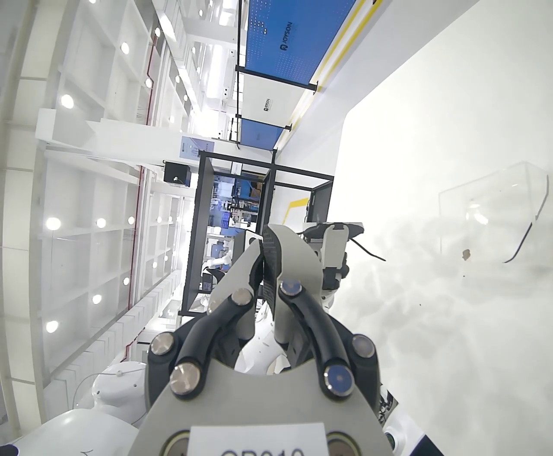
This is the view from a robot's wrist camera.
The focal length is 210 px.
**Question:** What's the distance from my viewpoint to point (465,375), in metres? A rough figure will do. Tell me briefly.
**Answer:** 0.2 meters or so.

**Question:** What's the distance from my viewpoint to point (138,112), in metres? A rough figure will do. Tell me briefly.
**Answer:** 3.8 meters or so.

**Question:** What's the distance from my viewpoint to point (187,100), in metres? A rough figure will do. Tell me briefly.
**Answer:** 5.2 meters or so.

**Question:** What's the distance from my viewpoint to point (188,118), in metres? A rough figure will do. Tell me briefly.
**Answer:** 5.2 meters or so.

